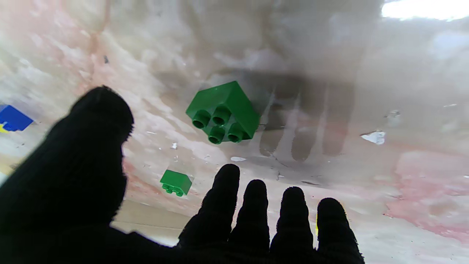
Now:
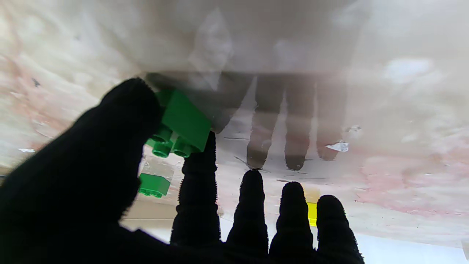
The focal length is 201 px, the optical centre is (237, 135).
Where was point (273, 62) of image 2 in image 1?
[326, 37]
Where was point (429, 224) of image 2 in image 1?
[464, 253]
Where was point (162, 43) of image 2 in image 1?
[230, 18]
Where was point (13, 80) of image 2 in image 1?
[86, 58]
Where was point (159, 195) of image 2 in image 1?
[180, 193]
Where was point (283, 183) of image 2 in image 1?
[308, 187]
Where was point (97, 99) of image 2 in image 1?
[154, 78]
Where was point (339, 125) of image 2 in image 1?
[378, 109]
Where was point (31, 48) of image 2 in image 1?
[116, 24]
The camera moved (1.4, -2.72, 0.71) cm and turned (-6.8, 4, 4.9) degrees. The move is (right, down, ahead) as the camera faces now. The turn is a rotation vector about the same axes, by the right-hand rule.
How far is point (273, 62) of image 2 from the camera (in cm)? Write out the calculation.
In image 1: (326, 37)
Lens distortion: small
Corrected for the turn = (326, 37) rotated by (6.8, -4, -4.9) degrees = (305, 2)
Shift in y = 2 - 62 = -60 px
Pixels from centre = 2 - 135 = -133 px
Depth = (focal length · move down - pixels from centre · move ahead) / shift = (201 · (-2.72) - (-133) · 0.71) / (-60) = (-546.72 - (-94.43)) / (-60) = -452.29 / (-60) = 7.5 cm
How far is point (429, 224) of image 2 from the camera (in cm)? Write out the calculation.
In image 1: (464, 253)
Lens distortion: too large to triangulate
Estimated depth ≈ 25.6 cm
